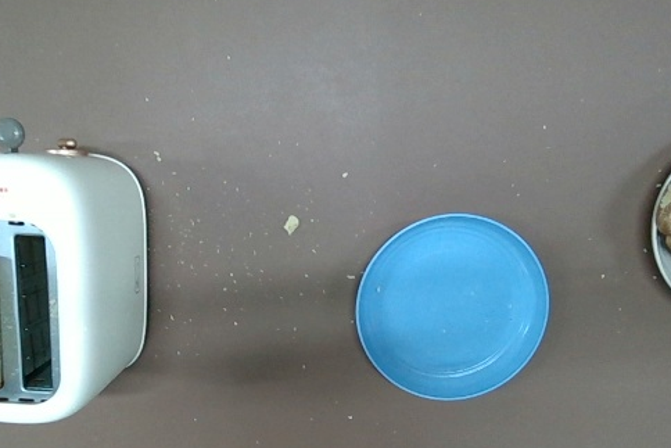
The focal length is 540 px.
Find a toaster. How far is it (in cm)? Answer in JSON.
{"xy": [61, 212], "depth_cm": 41.2}
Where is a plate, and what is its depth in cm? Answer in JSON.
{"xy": [452, 298], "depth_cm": 57.2}
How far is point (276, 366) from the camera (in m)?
0.599
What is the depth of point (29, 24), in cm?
53.9
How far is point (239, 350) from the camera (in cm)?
59.7
